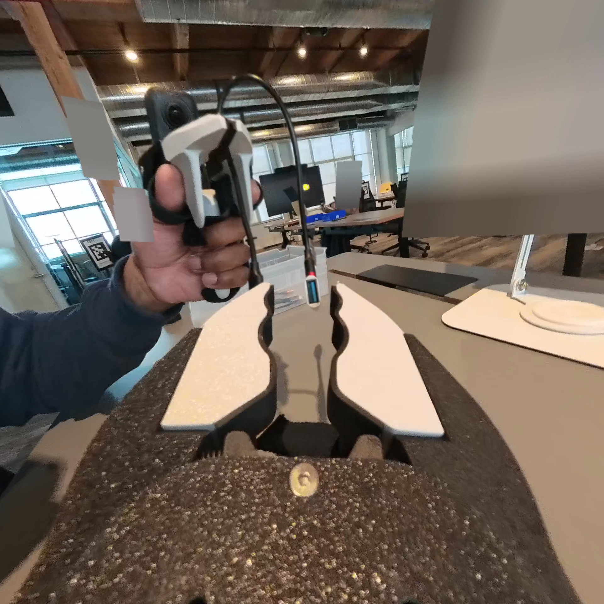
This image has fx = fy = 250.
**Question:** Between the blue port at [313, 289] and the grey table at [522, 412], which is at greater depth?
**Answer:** The grey table is more distant.

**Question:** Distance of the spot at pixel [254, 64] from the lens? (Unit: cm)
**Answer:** Depth: 413.2 centimeters.

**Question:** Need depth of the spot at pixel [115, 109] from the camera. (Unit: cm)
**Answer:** I'd say 362.2 centimeters.

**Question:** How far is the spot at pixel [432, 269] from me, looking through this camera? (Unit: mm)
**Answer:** The camera is 568 millimeters from the spot at pixel [432, 269].

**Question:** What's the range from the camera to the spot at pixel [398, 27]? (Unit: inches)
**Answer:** Its depth is about 113.1 inches.

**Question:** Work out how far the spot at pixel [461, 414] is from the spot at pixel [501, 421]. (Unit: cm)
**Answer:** About 18.9 centimeters apart.

